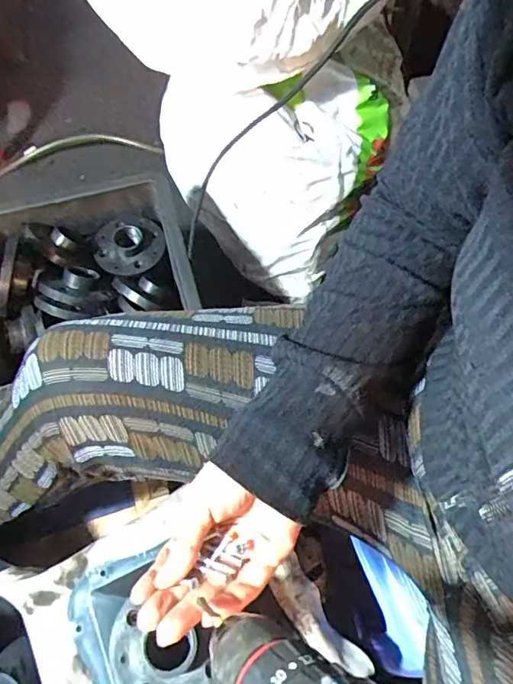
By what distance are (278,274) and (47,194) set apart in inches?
23.23

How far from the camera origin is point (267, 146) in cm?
72.2

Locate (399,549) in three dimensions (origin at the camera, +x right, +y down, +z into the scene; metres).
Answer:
(0.116, 0.169, 0.418)

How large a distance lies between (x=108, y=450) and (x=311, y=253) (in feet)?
1.617

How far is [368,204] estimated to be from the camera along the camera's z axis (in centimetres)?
38.3

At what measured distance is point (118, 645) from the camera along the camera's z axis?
15.85 inches

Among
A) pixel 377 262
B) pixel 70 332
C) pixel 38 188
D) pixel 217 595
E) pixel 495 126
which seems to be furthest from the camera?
pixel 38 188

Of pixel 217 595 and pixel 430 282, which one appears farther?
pixel 430 282

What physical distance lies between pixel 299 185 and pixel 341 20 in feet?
0.684

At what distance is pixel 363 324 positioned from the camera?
1.133ft

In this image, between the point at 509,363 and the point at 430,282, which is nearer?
the point at 509,363

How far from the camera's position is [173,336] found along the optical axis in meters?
0.424

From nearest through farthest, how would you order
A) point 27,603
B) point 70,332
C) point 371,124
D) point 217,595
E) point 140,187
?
point 217,595 < point 70,332 < point 27,603 < point 140,187 < point 371,124

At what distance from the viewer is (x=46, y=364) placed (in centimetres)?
42.2

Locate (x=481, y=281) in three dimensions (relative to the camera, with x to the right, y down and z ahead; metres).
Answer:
(0.104, -0.028, 0.238)

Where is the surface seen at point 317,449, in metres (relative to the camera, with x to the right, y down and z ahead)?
(0.038, 0.067, 0.320)

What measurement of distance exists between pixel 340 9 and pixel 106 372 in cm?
52.3

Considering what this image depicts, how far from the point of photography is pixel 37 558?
2.381 feet

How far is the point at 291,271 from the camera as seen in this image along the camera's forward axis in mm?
825

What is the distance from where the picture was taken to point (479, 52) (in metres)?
0.212

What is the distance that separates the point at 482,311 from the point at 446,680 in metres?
0.320

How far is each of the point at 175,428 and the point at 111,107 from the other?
0.903 m

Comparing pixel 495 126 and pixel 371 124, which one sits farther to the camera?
pixel 371 124
